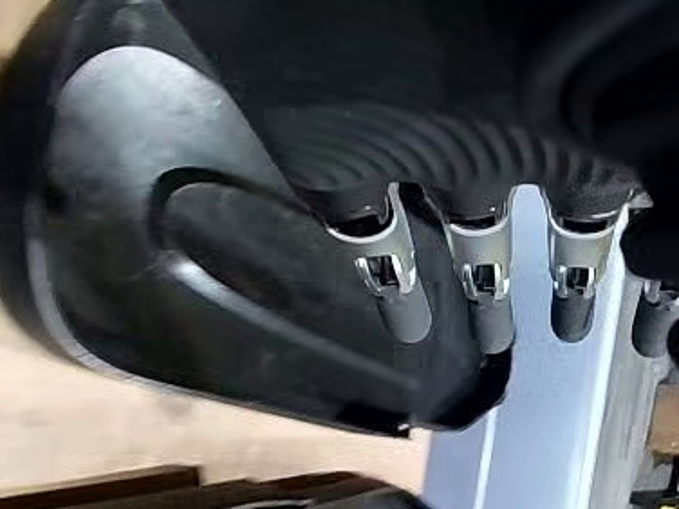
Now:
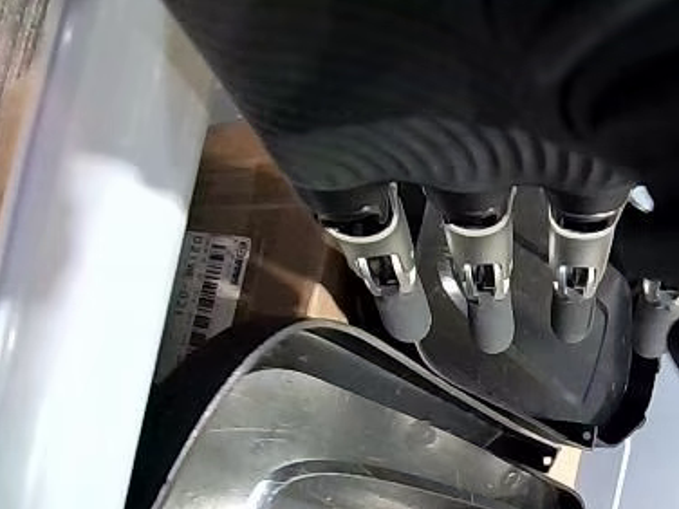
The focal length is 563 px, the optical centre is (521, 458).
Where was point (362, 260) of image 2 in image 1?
on the gripper
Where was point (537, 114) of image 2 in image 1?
on the gripper
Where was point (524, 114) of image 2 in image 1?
on the gripper
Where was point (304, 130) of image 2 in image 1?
on the gripper
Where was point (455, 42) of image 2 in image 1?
on the gripper
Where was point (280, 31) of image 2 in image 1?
on the gripper
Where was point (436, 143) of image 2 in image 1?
on the gripper
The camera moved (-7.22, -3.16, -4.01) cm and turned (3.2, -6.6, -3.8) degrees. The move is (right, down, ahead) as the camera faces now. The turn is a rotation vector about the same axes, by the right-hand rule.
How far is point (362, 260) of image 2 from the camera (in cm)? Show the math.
In image 1: it moves with the camera, so can't triangulate
Estimated depth ≈ 14.2 cm
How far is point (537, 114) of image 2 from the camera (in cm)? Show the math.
In image 1: it moves with the camera, so can't triangulate
Estimated depth ≈ 6.6 cm
